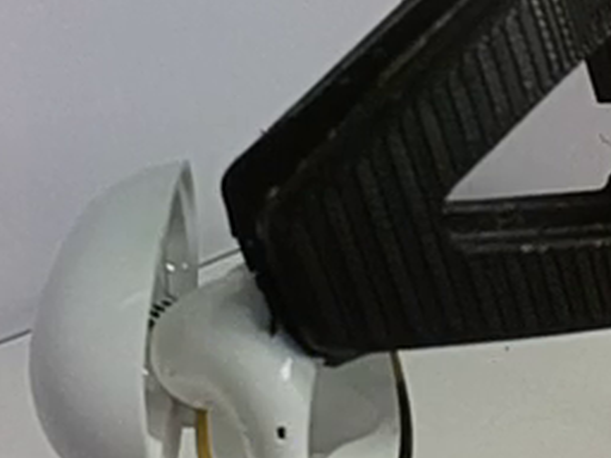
Tell me the depth offset from the small white stemmed plastic earbud at (x=249, y=401) to the surface at (x=609, y=151).
roughly 788 mm
